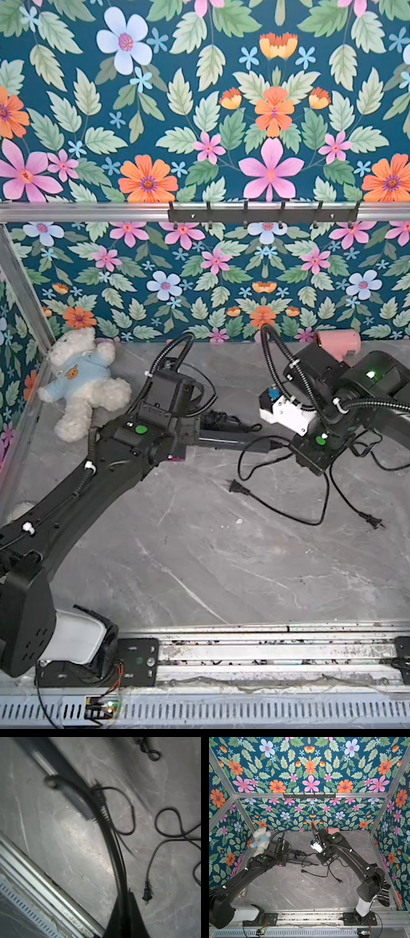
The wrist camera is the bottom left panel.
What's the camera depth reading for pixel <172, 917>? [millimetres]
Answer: 300 millimeters
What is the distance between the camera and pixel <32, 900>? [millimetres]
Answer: 395 millimeters
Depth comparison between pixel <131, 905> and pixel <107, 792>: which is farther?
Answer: pixel <107, 792>
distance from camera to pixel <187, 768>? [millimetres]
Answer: 229 millimeters
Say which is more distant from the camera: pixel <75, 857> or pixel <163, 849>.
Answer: pixel <75, 857>
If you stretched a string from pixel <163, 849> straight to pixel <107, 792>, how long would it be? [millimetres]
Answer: 202 millimeters
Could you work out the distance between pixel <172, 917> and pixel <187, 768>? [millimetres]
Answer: 379 millimeters
